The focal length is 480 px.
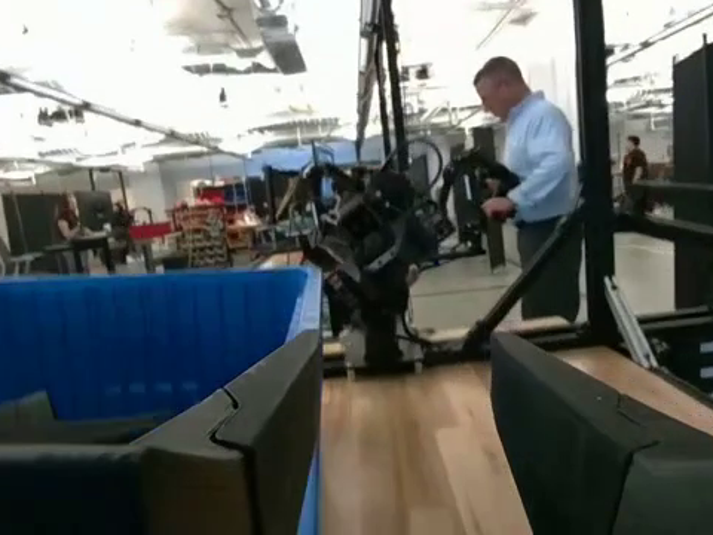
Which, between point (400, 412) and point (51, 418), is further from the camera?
point (400, 412)

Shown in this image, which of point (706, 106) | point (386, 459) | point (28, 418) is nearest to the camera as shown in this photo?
point (28, 418)

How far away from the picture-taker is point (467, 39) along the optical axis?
5.225 metres

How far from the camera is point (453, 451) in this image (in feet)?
1.713

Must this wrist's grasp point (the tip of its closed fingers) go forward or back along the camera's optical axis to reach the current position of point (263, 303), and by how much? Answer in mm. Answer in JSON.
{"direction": "forward", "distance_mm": 503}

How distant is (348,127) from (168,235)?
2541 millimetres

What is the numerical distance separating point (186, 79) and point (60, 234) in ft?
7.496

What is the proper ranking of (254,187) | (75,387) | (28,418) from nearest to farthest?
(28,418)
(75,387)
(254,187)

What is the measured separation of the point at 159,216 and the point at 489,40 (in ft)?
14.237

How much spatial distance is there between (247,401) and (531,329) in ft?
2.735

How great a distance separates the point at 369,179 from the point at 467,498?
1.360ft

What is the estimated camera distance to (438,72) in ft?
17.483

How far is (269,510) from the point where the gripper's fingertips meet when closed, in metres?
0.050

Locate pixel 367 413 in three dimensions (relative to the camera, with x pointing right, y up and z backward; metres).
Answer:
(0.015, -0.196, -0.640)

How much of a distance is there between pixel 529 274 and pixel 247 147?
18.704 ft

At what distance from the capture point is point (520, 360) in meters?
0.086

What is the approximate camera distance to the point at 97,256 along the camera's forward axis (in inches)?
215.46

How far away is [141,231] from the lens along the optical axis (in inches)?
226.67

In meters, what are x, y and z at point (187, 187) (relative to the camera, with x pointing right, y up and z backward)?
(-2.102, 0.991, -6.069)

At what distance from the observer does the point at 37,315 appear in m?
0.590

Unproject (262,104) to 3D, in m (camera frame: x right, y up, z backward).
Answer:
(-1.145, 1.979, -5.899)

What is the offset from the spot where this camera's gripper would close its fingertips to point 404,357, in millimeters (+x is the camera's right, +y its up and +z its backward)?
(65, -126, -667)

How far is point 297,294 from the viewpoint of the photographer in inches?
24.07

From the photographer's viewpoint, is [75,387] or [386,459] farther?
[75,387]

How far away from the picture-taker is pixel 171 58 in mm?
5551

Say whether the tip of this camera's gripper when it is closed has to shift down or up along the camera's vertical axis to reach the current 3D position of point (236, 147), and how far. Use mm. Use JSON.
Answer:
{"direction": "up", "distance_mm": 1503}

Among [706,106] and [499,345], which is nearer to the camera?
[499,345]
